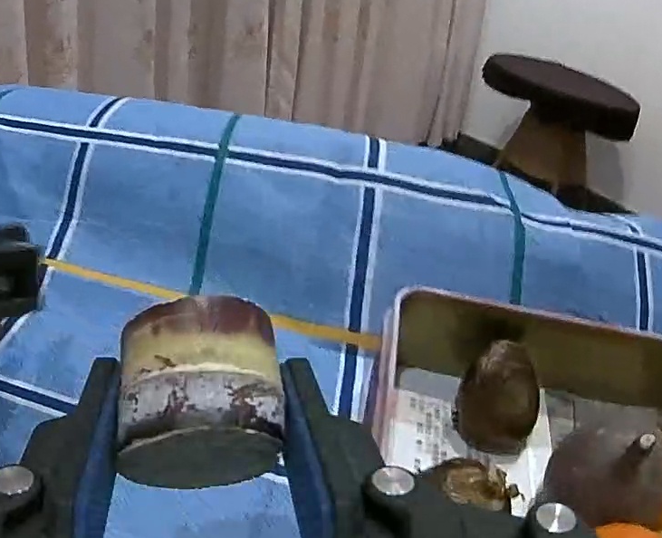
Input: what's the real distance the surface at (542, 102) to the round dull purple fruit near (608, 473)
I need it in cm. Answer in JSON.
Output: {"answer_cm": 180.5}
Input: So is the surface at (13, 525) further from the camera than 3cm, would you say? Answer in JSON.
Output: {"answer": true}
